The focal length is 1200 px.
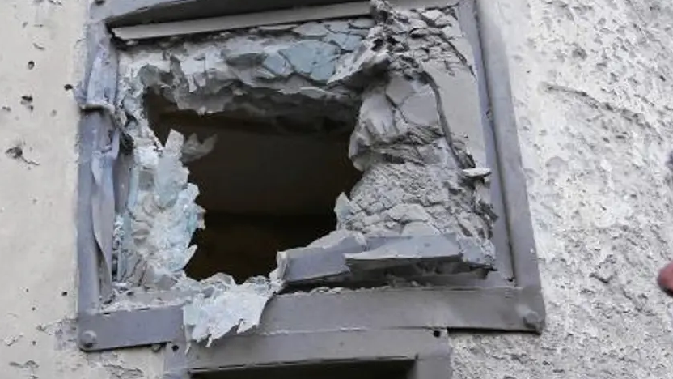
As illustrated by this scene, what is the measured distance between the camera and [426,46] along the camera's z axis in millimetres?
2248

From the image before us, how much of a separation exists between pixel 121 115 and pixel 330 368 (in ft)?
2.16

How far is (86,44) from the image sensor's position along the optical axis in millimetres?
2310

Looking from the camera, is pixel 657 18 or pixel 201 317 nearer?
pixel 201 317

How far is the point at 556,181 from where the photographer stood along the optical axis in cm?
215

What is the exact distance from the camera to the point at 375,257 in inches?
77.6

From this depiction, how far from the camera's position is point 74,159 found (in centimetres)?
221

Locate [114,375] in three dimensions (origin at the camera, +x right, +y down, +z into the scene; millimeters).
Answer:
(-374, 313, 1992)

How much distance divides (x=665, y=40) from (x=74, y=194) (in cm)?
119

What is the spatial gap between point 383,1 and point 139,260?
0.67 metres

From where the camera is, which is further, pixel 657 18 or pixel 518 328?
pixel 657 18

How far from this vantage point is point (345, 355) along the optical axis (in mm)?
1930

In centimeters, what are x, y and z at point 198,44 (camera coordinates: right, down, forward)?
(-27, -28, 232)

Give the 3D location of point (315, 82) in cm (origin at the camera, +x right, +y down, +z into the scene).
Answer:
(-4, -20, 229)

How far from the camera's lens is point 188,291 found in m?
2.07

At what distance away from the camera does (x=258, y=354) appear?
1949 mm

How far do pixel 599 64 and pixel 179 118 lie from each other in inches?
34.5

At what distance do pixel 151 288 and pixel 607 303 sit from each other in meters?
0.78

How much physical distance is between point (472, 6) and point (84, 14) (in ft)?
2.49

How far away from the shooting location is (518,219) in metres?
2.08
